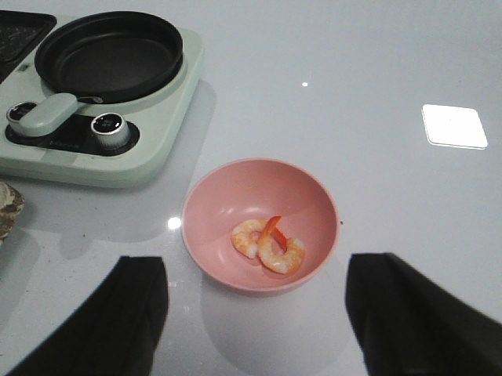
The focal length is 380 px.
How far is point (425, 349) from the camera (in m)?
0.07
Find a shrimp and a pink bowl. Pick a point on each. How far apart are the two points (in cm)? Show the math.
Shrimp: at (243, 240), depth: about 36.0 cm
Pink bowl: at (245, 189), depth: about 37.5 cm
Gap across the image: about 4.8 cm
Depth gap = 37.5 - 36.0 = 1.5 cm
Straight-line distance = sqrt(gap across the image^2 + depth gap^2) = sqrt(4.8^2 + 1.5^2) = 5.0 cm
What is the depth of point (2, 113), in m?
0.40
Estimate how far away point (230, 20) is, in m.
0.64
